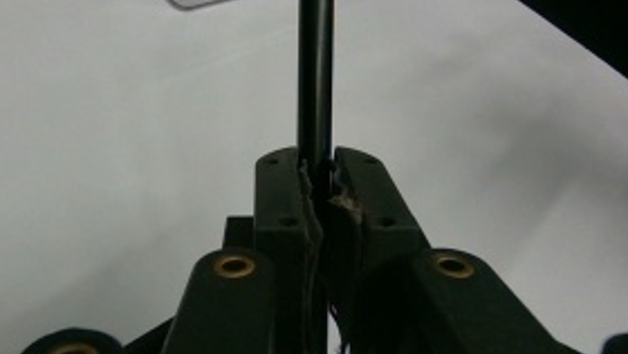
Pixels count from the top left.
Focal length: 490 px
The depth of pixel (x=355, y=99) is 29.2 centimeters.
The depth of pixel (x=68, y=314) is 15.3 centimeters.
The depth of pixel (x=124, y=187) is 19.2 centimeters.
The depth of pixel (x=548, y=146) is 34.6 centimeters.
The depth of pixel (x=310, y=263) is 8.1 centimeters.
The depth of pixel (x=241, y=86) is 25.8 centimeters.
